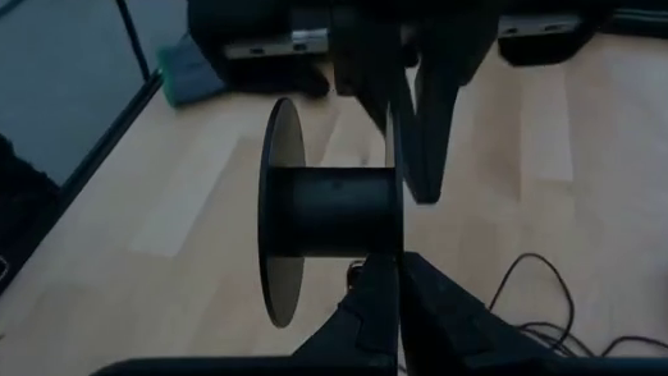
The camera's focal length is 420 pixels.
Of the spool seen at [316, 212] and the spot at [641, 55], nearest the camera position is the spool seen at [316, 212].
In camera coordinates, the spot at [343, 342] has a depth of 6.0 cm.
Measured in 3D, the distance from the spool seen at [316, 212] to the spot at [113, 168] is 34.1 cm.
